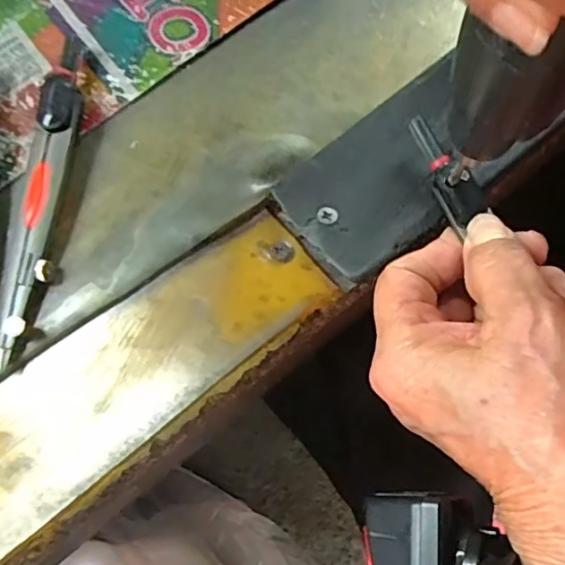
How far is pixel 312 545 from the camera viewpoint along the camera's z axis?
2.513ft

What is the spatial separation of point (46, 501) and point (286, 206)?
132 mm

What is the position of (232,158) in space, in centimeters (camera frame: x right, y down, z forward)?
(-1.7, -4.5, 23.3)

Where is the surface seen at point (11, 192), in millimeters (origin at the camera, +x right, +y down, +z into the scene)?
(-102, -32, 247)

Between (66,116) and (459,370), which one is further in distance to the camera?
(66,116)

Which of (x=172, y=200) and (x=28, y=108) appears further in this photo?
(x=28, y=108)

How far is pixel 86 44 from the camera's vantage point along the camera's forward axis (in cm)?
26.6

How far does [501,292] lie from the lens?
0.16 metres

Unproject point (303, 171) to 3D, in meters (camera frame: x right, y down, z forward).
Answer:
(0.010, -0.039, 0.221)

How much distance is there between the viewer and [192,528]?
0.39 m

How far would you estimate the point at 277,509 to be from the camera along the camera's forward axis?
0.79 m

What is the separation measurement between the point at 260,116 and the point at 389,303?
9.8cm

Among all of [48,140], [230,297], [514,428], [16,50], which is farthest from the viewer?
[16,50]

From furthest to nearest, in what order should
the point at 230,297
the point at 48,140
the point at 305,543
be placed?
the point at 305,543
the point at 48,140
the point at 230,297

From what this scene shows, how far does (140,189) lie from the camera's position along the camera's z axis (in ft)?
0.77

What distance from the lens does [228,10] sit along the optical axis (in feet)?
0.86

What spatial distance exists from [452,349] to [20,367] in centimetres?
15.4

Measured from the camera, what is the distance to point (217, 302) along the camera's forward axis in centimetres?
21.6

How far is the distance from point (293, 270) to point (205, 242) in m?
0.03

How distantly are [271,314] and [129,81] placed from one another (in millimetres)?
116

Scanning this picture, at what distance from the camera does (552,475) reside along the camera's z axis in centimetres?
12.9

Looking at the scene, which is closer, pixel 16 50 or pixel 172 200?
pixel 172 200

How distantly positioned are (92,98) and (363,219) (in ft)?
0.40
